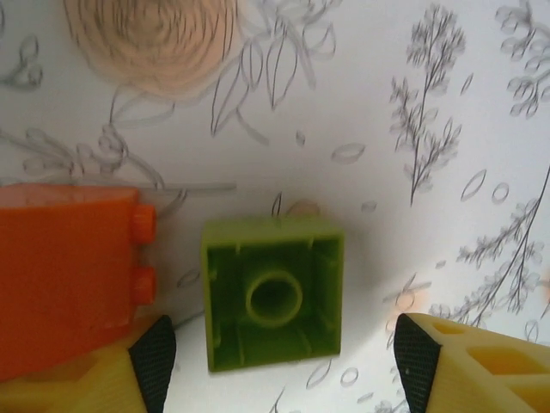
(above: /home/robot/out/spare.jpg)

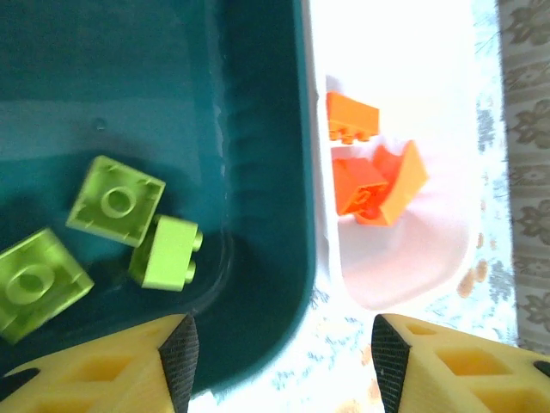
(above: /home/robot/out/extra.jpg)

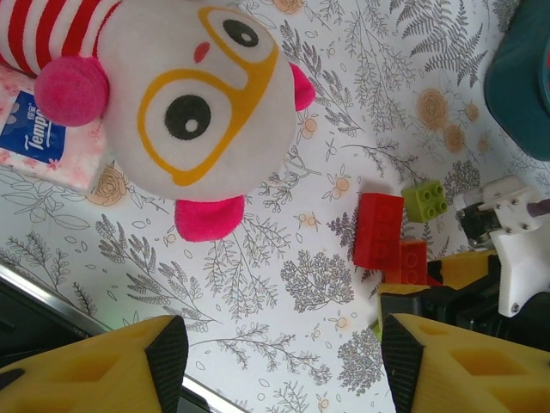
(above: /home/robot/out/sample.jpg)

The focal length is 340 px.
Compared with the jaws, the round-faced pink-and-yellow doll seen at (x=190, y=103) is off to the left.
